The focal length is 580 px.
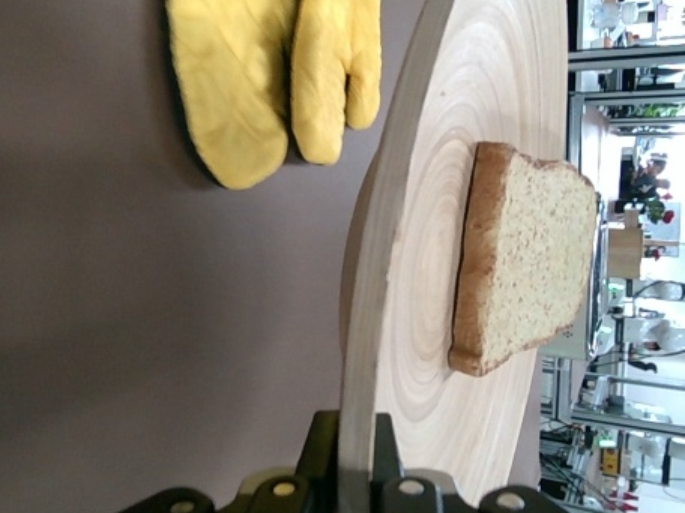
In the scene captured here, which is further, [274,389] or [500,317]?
[274,389]

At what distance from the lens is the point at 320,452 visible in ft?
0.45

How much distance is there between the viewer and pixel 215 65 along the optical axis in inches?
13.20

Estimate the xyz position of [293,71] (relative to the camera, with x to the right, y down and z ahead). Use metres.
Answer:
(-0.032, -0.122, 0.384)

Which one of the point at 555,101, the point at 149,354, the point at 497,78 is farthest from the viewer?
the point at 149,354

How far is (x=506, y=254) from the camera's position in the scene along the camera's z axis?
0.25 m

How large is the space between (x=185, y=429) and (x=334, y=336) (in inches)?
6.88

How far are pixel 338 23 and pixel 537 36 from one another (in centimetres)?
18.4

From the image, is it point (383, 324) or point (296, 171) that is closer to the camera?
point (383, 324)

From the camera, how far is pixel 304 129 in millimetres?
399

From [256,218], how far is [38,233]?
0.500 feet

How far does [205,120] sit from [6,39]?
10.4 cm

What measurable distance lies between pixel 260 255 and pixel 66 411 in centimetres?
15.9

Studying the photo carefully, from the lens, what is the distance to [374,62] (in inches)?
19.04

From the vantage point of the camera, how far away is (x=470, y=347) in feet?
0.81

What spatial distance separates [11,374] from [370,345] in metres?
0.21

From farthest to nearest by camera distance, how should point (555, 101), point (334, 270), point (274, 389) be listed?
point (334, 270) → point (274, 389) → point (555, 101)

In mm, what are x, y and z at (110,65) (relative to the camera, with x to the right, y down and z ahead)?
(-113, -94, 293)

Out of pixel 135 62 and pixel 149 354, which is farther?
pixel 149 354

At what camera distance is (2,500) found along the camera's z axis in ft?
0.86

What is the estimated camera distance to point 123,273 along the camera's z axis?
308mm

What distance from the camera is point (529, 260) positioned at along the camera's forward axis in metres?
0.27

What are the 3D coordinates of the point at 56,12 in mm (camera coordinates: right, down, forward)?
(-126, -108, 266)
